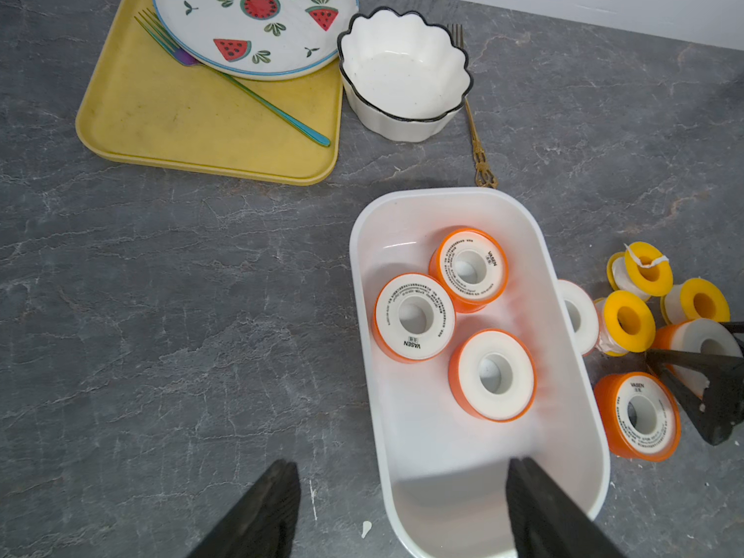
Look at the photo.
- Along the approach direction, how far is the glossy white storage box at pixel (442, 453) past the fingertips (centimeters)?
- The glossy white storage box at pixel (442, 453): 12.3 centimeters.
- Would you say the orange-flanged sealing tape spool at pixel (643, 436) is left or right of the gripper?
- Right, judging by the image.
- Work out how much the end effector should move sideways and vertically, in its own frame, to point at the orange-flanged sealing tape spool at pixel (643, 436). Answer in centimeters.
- To center the orange-flanged sealing tape spool at pixel (643, 436) on the tool axis, the gripper moves 21.3 centimeters to the right and 15.5 centimeters down.
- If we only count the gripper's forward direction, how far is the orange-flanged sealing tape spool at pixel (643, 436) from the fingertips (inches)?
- Estimated 5.5 inches.
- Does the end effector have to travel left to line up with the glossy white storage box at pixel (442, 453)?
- No.
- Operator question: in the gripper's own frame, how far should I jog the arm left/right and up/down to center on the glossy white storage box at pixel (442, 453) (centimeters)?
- To center the glossy white storage box at pixel (442, 453) on the tool axis, the gripper moves 3.4 centimeters to the right and 15.1 centimeters down.
